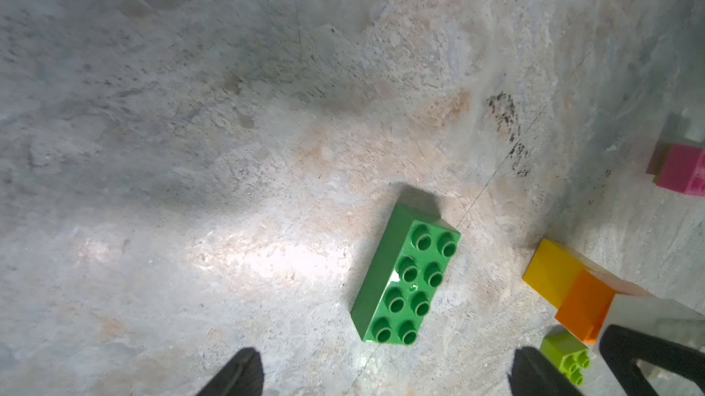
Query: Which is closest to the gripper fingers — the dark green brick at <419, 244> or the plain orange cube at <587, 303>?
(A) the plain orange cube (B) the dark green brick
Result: B
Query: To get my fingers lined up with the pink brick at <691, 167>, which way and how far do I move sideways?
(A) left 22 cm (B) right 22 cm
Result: B
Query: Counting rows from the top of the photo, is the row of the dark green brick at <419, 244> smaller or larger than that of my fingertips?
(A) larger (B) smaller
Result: B
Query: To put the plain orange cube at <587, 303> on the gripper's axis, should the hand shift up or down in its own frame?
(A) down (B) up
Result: A
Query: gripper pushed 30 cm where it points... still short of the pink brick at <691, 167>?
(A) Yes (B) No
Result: B
